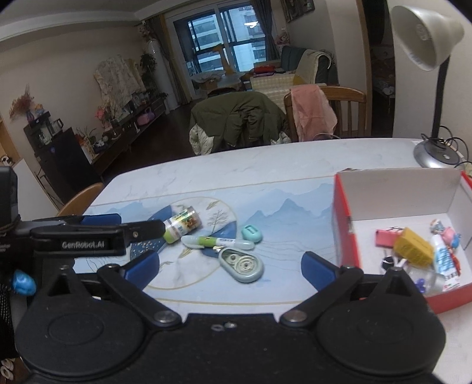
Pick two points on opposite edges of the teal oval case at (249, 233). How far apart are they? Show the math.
Real size ~ 4.0 cm
Edges: (243, 227), (259, 242)
Size in pixels = sqrt((259 - 243)**2 + (242 - 227)**2) = 22 px
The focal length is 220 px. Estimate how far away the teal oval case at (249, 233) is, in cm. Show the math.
Distance = focal length * real size / size in pixels = 220 * 4.0 / 22 = 40.0 cm
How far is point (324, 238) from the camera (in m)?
0.353
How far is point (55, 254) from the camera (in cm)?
12.7
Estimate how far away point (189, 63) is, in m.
4.128
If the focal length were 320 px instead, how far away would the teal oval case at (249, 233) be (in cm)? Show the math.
Distance = focal length * real size / size in pixels = 320 * 4.0 / 22 = 58.2 cm
